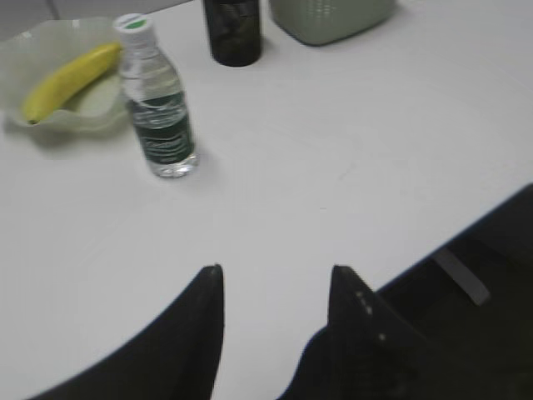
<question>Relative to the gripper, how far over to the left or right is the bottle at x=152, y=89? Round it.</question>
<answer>4 inches left</answer>
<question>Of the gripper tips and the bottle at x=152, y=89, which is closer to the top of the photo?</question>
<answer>The bottle at x=152, y=89</answer>
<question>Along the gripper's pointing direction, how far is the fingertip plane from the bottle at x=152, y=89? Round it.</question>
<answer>Approx. 11 inches</answer>
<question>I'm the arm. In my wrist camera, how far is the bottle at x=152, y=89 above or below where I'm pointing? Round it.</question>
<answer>1 inch up</answer>
